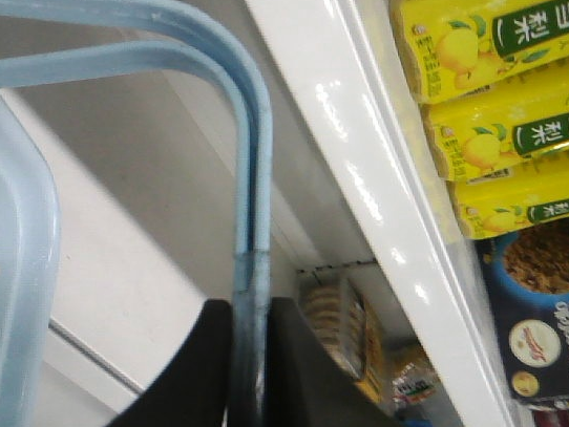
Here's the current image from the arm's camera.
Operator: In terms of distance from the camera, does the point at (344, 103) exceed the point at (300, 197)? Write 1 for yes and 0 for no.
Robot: 0
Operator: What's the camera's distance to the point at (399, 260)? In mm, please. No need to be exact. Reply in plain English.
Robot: From where the picture was taken, the point at (399, 260) is about 287 millimeters away.
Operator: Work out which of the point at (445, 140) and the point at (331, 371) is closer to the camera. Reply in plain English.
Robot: Measured from the camera, the closer of the point at (445, 140) and the point at (331, 371) is the point at (331, 371).
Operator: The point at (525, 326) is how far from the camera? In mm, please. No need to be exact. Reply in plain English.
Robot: In this image, the depth of the point at (525, 326) is roughly 491 millimeters.
